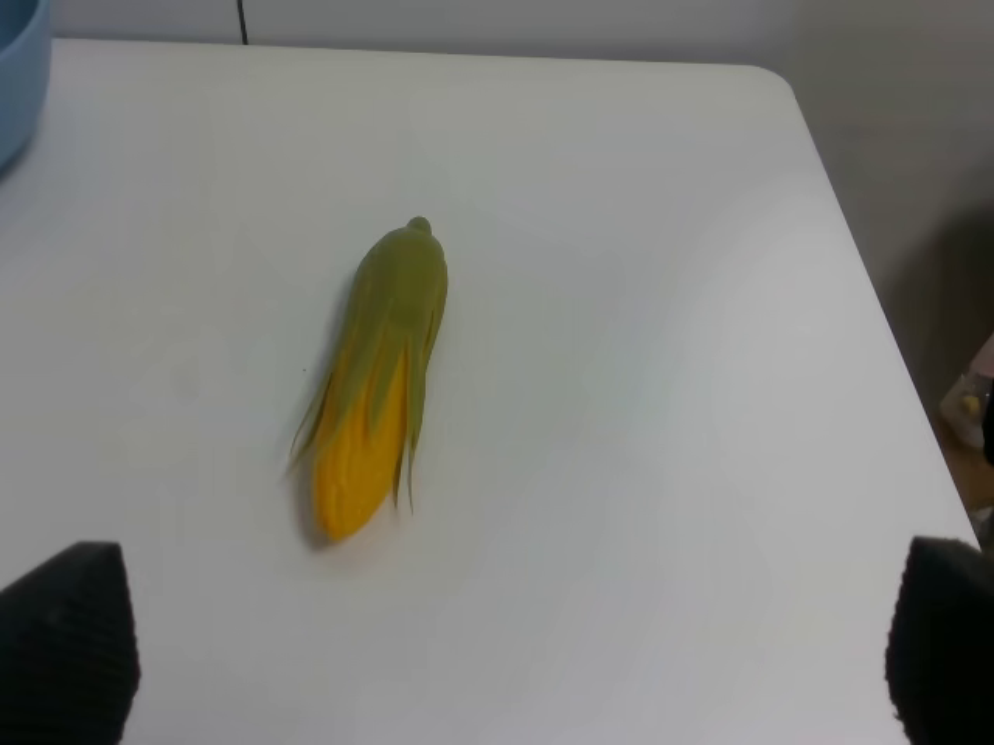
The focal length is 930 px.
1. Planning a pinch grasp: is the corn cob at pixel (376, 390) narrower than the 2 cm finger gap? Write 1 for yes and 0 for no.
0
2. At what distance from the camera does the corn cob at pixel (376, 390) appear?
~415 mm
